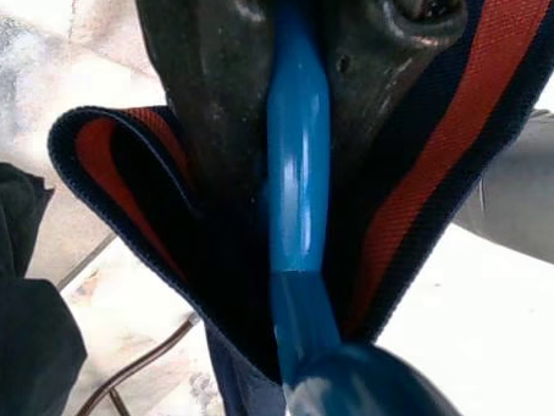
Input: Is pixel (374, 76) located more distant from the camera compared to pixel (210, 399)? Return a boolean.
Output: False
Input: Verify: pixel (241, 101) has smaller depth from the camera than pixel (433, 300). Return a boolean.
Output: True
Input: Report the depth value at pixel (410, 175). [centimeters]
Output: 9.2
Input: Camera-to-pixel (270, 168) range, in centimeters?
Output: 7.0
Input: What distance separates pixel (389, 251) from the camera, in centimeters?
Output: 8.6
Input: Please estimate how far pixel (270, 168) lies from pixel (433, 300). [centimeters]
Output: 119.5
